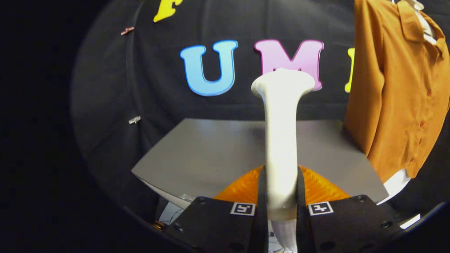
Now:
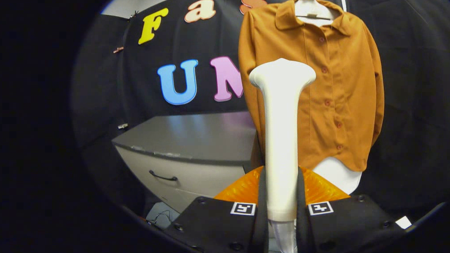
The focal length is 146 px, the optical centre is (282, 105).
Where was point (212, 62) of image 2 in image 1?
[257, 45]
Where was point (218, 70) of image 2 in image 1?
[265, 55]
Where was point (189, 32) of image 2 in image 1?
[224, 8]
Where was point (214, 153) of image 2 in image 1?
hidden
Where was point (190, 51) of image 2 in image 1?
[226, 31]
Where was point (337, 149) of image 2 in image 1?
[410, 164]
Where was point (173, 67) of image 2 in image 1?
[202, 49]
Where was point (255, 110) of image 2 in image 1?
[375, 135]
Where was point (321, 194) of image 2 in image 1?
on the gripper
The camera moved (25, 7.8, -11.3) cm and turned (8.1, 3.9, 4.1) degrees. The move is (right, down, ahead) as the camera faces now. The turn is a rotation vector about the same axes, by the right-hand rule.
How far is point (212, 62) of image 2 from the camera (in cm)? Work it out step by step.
Same point in image 1: (257, 45)
Lens distortion: too large to triangulate
Depth ≈ 80.4 cm
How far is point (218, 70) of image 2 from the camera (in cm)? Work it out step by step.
Same point in image 1: (265, 55)
Lens distortion: too large to triangulate
Depth ≈ 82.9 cm
